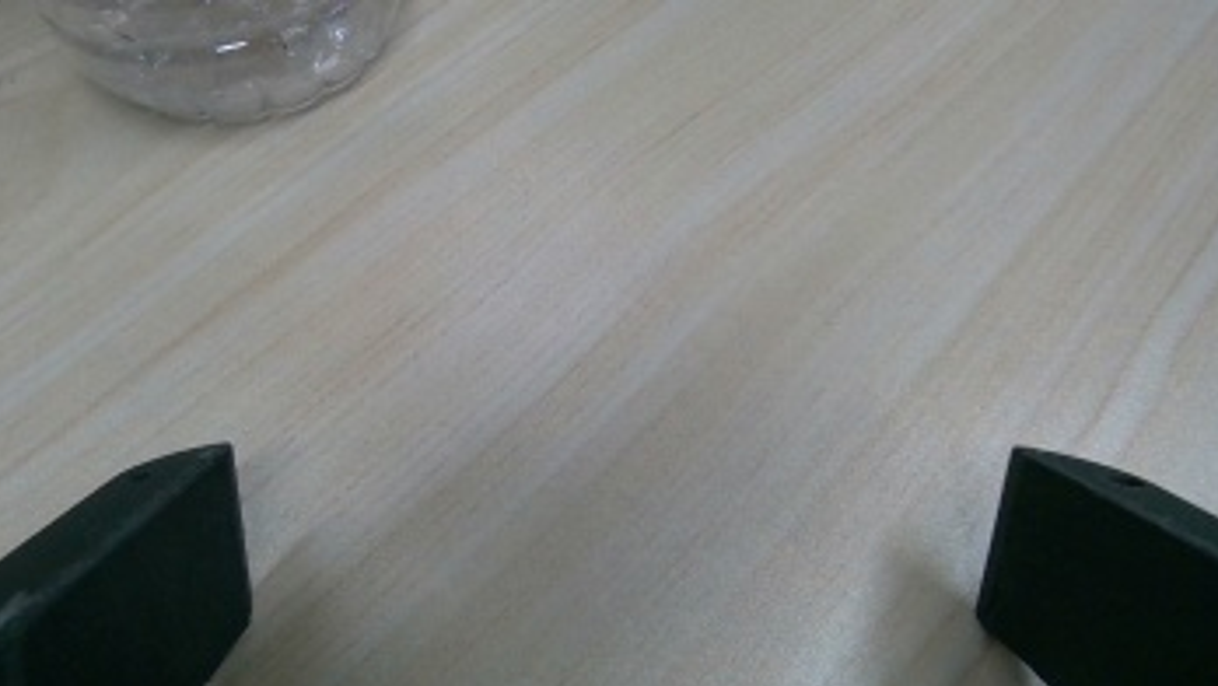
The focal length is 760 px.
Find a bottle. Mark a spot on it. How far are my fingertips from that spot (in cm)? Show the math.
Where the fingertips would meet: at (611, 470), depth ≈ 11.4 cm
Bottle: at (208, 61), depth ≈ 12.1 cm
Forward = object depth − fingertip depth = 12.1 − 11.4 = 0.7 cm
Right of the fingertips ≈ -6.4 cm
Down from the fingertips ≈ -6.5 cm
Straight-line distance = √(forward² + right² + down²) = √(0.7² + (-6.4)² + (-6.5)²) = 9.1 cm
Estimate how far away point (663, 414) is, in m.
0.109
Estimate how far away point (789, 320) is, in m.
0.117
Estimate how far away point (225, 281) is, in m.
0.121
